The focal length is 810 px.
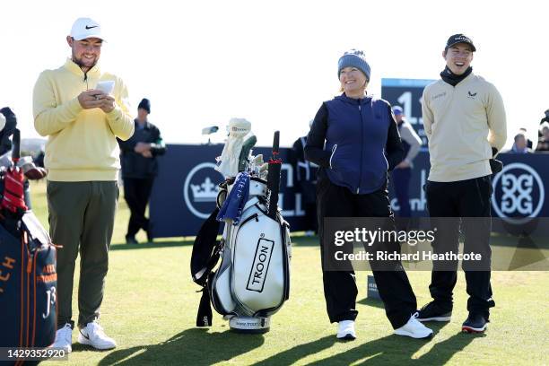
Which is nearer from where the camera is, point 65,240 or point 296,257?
point 65,240

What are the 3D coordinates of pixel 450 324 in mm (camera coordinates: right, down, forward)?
(1302, 1044, 5957)

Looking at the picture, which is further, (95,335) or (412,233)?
(412,233)

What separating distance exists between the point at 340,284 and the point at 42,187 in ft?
115

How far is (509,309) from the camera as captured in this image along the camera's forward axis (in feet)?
21.7

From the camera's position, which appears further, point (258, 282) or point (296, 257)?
point (296, 257)

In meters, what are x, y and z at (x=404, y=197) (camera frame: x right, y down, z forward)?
(1.93, 0.22, 12.01)

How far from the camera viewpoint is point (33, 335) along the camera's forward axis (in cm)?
405

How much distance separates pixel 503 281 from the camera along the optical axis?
8.29 m

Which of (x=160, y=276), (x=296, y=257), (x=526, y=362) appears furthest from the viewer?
(x=296, y=257)

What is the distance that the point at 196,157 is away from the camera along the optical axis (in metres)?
12.6

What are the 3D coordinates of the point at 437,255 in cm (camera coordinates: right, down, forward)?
(123, 55, 609)

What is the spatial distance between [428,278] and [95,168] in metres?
4.37

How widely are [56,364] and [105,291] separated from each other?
2.83 m

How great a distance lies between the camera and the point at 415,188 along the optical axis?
1373 centimetres

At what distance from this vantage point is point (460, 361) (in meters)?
4.83

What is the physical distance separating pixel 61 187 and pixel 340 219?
5.96ft

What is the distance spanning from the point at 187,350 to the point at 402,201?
733 centimetres

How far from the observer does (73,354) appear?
4961 millimetres

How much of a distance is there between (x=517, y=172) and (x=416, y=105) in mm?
2054

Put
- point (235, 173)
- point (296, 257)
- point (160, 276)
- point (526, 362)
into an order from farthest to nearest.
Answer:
1. point (296, 257)
2. point (160, 276)
3. point (235, 173)
4. point (526, 362)

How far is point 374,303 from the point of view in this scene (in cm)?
680

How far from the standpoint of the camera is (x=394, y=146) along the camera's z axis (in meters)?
5.54
